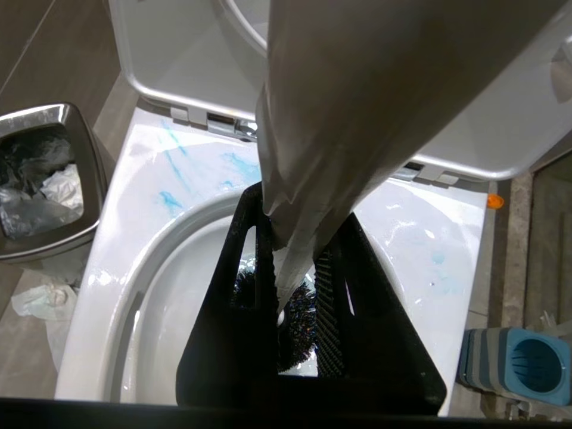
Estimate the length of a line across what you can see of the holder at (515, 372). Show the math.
Physical span ≈ 10.9 cm
Opposite edges: (512, 398), (522, 328)
Span in the image = √((522 - 512)² + (398 - 328)²) = 71 px
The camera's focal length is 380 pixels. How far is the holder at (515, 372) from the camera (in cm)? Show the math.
Distance from the camera = focal length · physical span / span in the image = 380 · 10.9 / 71 = 58.3 cm
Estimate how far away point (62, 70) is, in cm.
73.0
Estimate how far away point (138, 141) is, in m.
0.420
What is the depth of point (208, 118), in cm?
40.8
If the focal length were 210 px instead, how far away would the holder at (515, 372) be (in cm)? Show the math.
Distance from the camera = focal length · physical span / span in the image = 210 · 10.9 / 71 = 32.2 cm
